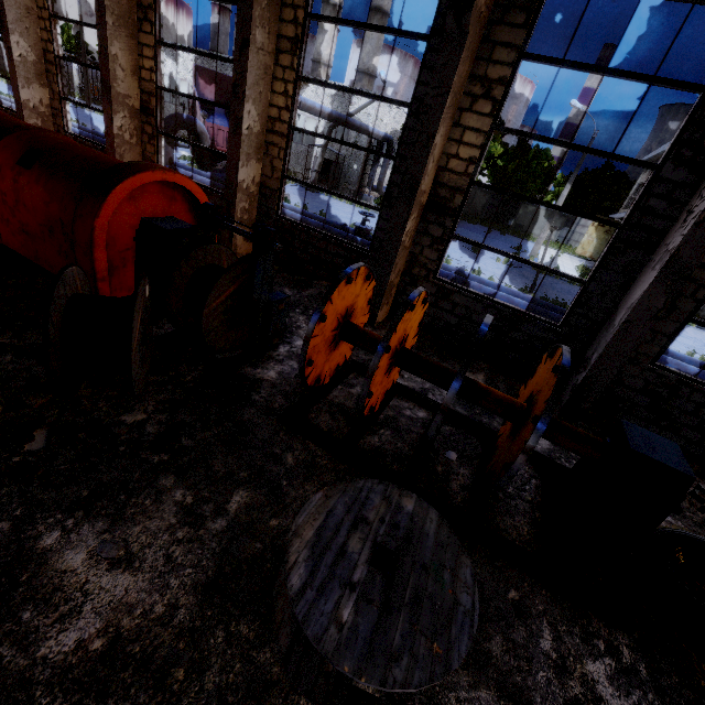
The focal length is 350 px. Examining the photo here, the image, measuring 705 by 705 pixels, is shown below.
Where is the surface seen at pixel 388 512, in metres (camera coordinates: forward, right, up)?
(3.23, 0.33, -1.47)

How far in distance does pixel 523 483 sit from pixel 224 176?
56.2 feet

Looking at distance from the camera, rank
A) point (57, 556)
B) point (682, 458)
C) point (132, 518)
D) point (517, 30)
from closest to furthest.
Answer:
point (57, 556)
point (132, 518)
point (682, 458)
point (517, 30)

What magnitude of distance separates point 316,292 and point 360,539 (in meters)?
6.67

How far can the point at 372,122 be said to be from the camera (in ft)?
97.5

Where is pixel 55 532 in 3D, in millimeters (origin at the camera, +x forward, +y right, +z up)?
(3068, -2584, -1568)

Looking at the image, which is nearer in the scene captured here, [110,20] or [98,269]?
[98,269]

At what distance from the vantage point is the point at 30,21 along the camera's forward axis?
10.5m

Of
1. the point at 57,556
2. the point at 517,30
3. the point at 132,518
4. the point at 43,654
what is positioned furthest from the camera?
the point at 517,30

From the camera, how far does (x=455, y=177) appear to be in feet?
23.4

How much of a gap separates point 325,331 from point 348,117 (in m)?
23.4

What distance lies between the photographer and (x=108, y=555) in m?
2.98

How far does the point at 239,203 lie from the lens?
29.1ft

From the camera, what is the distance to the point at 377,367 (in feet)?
13.7

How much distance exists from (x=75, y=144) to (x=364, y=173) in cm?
2687

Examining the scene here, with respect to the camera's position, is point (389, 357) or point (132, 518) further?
point (389, 357)

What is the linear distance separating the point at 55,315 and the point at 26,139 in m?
5.27

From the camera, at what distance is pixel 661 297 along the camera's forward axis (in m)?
5.69

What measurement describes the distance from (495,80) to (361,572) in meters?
7.87

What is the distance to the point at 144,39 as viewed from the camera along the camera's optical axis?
30.3 ft

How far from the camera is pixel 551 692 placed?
301 centimetres

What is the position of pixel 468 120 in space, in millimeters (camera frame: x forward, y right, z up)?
(6691, 2206, 4402)

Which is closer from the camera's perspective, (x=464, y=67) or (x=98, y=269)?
(x=98, y=269)
